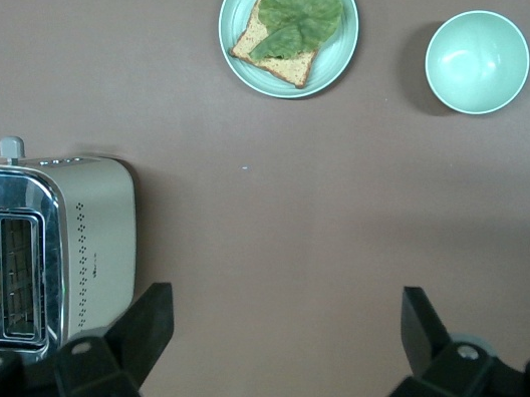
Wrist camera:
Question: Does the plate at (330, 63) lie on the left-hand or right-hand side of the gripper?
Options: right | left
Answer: right

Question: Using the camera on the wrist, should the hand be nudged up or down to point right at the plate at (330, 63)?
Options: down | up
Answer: up

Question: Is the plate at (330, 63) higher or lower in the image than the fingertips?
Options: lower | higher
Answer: higher

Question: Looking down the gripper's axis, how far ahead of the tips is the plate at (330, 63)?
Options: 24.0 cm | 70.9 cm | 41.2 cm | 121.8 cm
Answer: 41.2 cm

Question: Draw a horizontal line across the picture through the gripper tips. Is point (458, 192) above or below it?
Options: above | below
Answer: above

